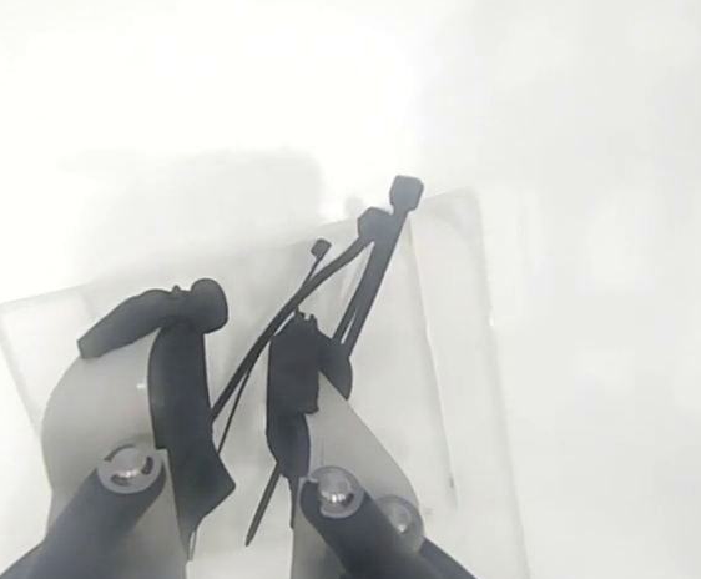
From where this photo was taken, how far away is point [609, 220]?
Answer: 17.3 cm
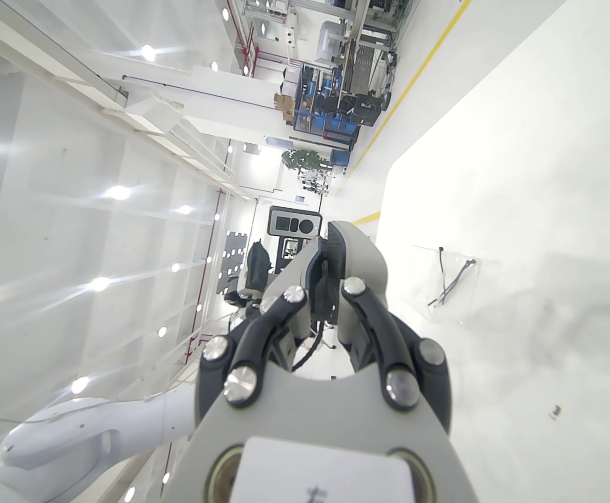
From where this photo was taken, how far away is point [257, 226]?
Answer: 954.0 cm
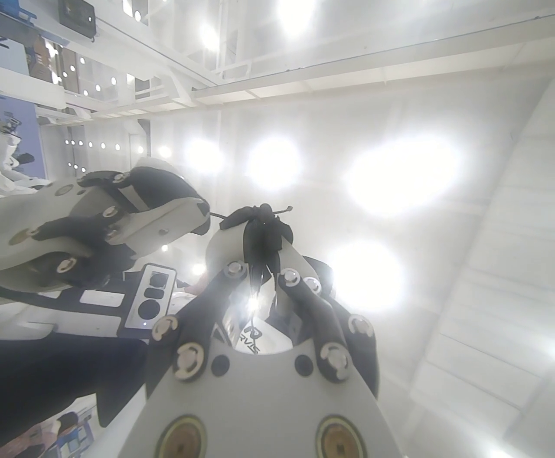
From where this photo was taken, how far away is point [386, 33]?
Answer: 463.1 cm
